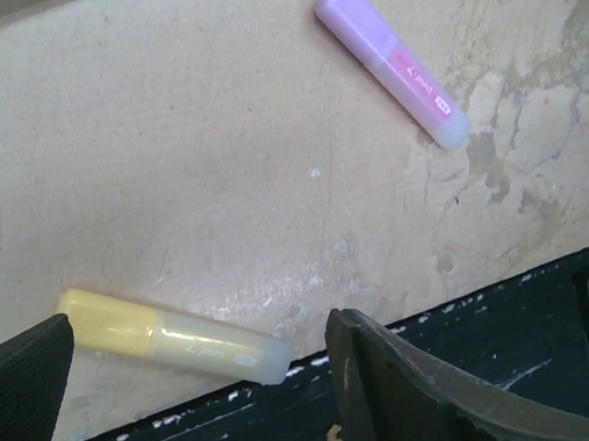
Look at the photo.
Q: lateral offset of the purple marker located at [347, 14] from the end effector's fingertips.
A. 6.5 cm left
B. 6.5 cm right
B

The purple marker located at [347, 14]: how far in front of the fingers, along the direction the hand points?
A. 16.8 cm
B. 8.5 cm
A

